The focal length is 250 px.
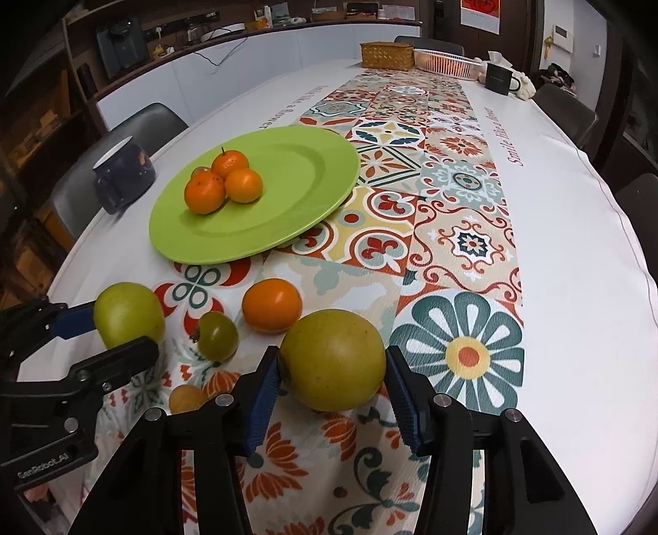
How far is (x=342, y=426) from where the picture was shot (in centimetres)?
11.9

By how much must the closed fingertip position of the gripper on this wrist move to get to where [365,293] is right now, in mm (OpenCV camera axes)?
(20, -30, 32)

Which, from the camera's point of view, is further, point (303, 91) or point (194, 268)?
point (303, 91)

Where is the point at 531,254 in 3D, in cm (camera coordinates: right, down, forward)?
(16.9, -2.4, 16.6)

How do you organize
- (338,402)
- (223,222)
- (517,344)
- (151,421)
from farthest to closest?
(223,222), (517,344), (338,402), (151,421)

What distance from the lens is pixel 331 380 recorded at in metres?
0.10

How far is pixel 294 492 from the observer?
0.327ft

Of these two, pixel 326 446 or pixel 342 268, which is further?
pixel 342 268

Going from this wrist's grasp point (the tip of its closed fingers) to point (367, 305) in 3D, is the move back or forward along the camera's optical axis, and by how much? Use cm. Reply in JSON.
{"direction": "forward", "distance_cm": 2.8}

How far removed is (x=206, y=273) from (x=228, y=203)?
0.255 ft

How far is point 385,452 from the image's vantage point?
0.11m

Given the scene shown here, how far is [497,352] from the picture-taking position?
0.13 metres

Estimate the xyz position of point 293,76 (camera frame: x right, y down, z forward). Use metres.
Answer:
(-0.127, -0.659, 0.601)

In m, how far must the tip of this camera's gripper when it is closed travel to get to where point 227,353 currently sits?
0.06

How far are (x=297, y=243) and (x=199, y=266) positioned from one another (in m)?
0.08

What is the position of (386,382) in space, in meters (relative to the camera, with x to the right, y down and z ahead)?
(0.025, 0.046, 0.109)

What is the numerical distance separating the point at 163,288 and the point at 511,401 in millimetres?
268

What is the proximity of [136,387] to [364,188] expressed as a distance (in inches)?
10.03

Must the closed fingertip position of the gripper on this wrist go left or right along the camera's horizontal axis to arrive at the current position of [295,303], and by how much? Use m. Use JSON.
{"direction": "left", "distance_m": 0.021}

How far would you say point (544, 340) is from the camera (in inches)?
5.01

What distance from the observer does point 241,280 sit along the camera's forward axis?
0.18 metres

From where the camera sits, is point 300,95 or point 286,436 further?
point 300,95

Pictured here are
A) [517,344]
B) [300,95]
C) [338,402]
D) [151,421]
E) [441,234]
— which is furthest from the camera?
[300,95]

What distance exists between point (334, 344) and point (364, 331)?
16 mm

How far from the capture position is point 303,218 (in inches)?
7.01

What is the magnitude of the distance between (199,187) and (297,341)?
174mm

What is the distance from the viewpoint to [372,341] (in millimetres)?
106
